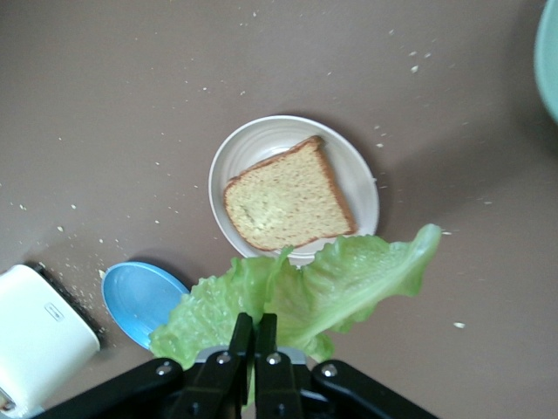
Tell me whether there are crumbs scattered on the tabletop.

Yes, there are

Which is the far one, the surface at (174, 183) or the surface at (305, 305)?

surface at (174, 183)

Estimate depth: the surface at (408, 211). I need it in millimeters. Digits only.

365

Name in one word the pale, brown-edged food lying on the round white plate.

Bread

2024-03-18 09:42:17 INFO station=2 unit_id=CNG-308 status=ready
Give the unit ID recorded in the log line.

CNG-308

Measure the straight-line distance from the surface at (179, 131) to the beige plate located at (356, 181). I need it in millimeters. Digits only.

227

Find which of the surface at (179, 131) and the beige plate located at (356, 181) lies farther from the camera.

surface at (179, 131)

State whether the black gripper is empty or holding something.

Holding something

